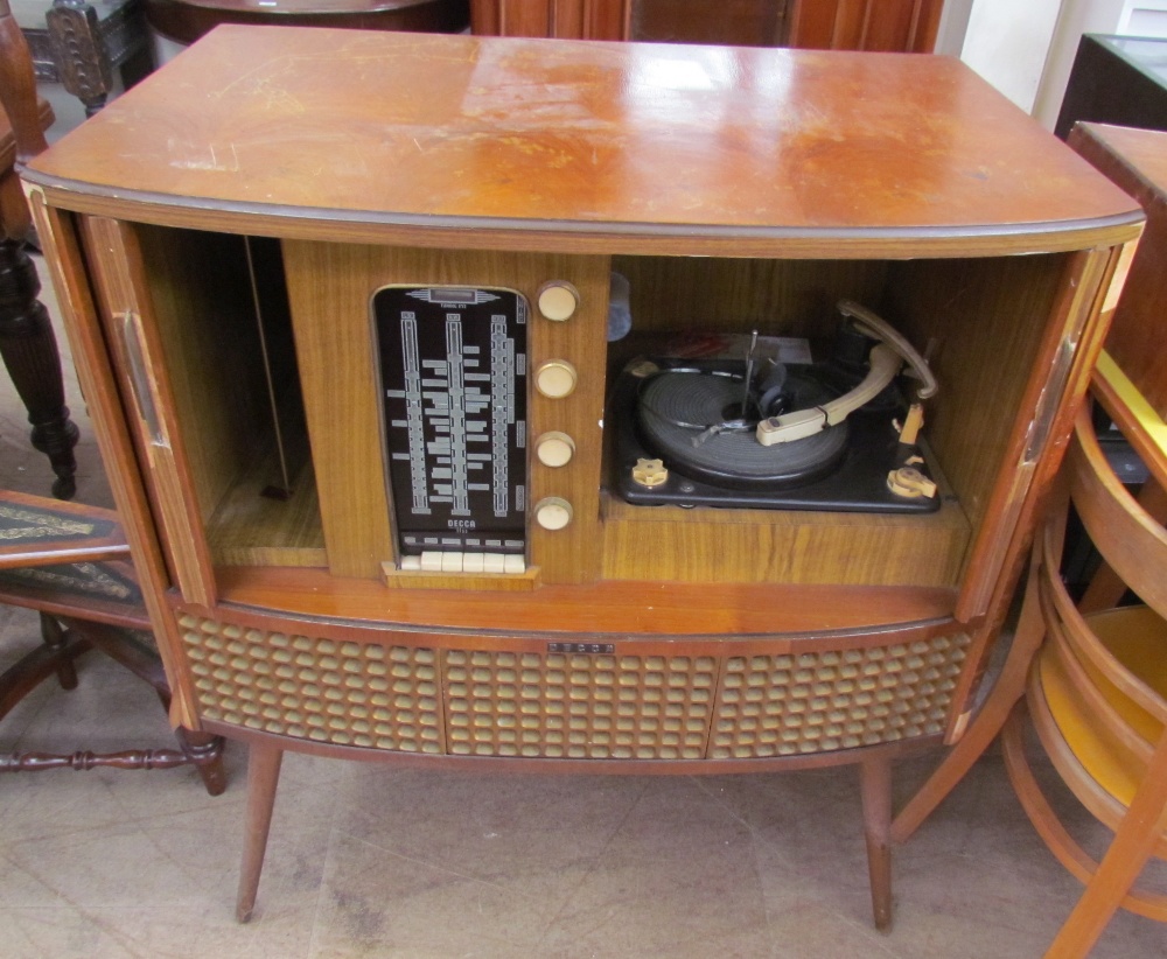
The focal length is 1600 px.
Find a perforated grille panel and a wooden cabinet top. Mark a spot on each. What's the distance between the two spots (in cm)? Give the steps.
Perforated grille panel: pixel (568, 694), depth ≈ 160.3 cm
Wooden cabinet top: pixel (581, 149), depth ≈ 141.7 cm
Difference in the image plane ≈ 50.9 cm
Depth difference = 160.3 - 141.7 = 18.6 cm
Straight-line distance = √(difference in the image plane² + depth difference²) = √(50.9² + 18.6²) = 54.2 cm
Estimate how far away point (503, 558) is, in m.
1.58
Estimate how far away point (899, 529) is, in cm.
156.9
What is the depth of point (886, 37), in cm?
229.1
